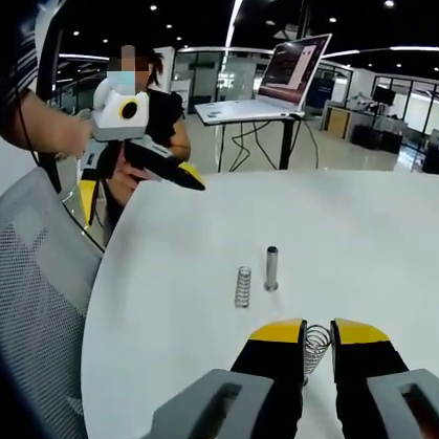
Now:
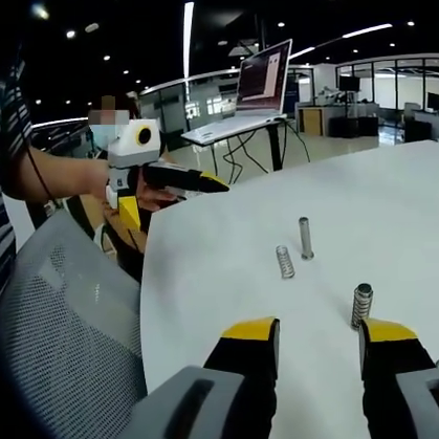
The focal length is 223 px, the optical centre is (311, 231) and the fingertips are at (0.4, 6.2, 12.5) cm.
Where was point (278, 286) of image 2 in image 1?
[230, 313]
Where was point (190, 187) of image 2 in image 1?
[166, 175]
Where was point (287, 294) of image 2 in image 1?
[238, 325]
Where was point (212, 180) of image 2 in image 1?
[188, 174]
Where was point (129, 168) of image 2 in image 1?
[108, 142]
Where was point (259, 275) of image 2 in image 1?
[213, 294]
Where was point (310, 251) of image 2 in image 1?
[274, 282]
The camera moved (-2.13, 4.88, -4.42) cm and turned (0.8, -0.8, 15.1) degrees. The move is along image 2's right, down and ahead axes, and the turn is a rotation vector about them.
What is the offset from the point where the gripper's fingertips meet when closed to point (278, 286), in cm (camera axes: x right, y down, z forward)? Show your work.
In image 1: (230, 313)
Lens distortion: too large to triangulate
Depth ≈ 26.5 cm
Right of the camera ≈ -3.9 cm
Down from the camera ≈ 6.7 cm
Offset = (right, down, depth) - fingertips = (-3.9, 6.7, 26.5) - (0.4, 6.2, 12.5) = (-4.3, 0.5, 14.0) cm
Would the fingertips close on that exact spot? no
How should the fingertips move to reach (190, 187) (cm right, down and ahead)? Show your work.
In image 1: (166, 175)
Lens distortion: too large to triangulate
Depth ≈ 25.7 cm
Right of the camera ≈ -15.8 cm
Down from the camera ≈ -5.8 cm
Offset = (right, down, depth) - fingertips = (-15.8, -5.8, 25.7) - (0.4, 6.2, 12.5) = (-16.2, -12.0, 13.2) cm
Would the fingertips close on that exact spot? no
